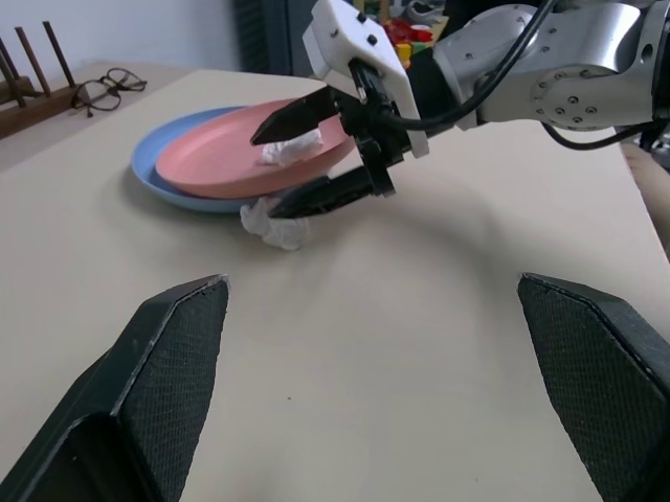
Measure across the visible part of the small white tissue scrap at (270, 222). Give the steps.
True size ≈ 5.6 cm
Edges: (242, 207), (304, 241)
Size in the image = sqrt((304 - 242)^2 + (241 - 207)^2) = 71 px
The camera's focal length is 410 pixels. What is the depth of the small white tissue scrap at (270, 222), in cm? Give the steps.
Distance = focal length * true size / size in the image = 410 * 5.6 / 71 = 32.3 cm
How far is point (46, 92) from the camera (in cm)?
54.0
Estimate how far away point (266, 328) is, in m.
0.25
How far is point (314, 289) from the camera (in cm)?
28.0
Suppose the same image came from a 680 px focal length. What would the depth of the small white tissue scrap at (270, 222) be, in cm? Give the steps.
Distance = focal length * true size / size in the image = 680 * 5.6 / 71 = 53.6 cm
